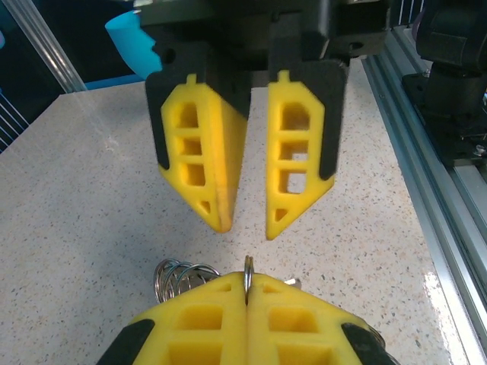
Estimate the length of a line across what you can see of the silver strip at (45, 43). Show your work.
Real size ≈ 5.3 cm
Endpoints: (36, 50), (55, 37)
Size in the image = √((55 - 36)² + (50 - 37)²) = 23 px
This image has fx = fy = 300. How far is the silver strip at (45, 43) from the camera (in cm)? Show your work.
Distance = focal length · real size / size in the image = 300 · 5.3 / 23 = 69.1 cm
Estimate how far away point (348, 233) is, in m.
0.301
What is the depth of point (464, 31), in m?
0.290
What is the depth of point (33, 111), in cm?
67.2
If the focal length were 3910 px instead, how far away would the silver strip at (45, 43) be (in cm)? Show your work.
Distance = focal length · real size / size in the image = 3910 · 5.3 / 23 = 901.0 cm
